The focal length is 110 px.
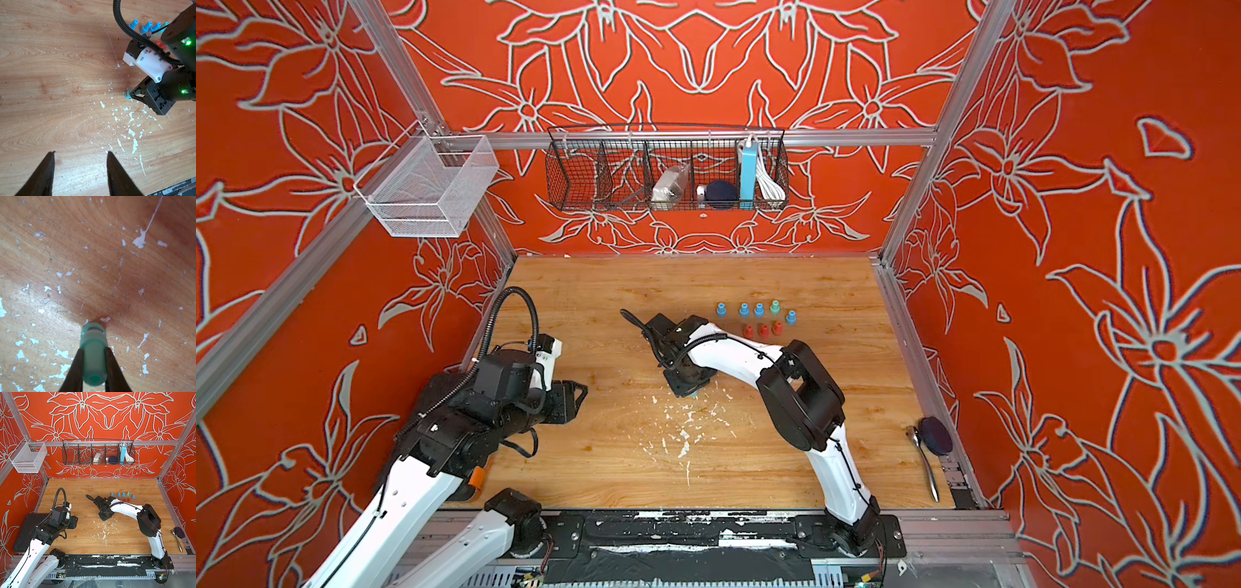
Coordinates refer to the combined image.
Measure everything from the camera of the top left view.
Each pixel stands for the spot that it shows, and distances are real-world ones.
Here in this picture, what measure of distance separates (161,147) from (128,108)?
0.477ft

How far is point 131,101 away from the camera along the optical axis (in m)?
0.36

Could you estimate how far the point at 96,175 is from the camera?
0.27m

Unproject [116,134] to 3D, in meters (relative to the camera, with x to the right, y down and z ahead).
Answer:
(0.047, 0.092, 0.316)

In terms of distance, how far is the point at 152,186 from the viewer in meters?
0.33

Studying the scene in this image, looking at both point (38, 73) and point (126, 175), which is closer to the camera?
point (126, 175)

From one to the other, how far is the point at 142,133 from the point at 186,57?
0.774 ft

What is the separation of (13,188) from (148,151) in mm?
342

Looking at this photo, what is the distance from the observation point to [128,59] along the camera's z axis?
0.27 meters

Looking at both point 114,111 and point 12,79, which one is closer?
point 12,79

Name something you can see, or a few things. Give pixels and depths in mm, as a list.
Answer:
- wood among white flecks [131, 132]: 336 mm

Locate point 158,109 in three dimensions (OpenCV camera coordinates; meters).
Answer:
(0.116, 0.021, 0.241)

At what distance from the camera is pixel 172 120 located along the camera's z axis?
1.339 ft

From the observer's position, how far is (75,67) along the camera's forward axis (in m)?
0.31

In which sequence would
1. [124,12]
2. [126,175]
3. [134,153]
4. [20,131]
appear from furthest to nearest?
[124,12] → [134,153] → [20,131] → [126,175]

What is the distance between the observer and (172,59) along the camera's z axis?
23.2 centimetres

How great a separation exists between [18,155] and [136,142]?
30.1 cm

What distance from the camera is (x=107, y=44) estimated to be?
0.38 metres
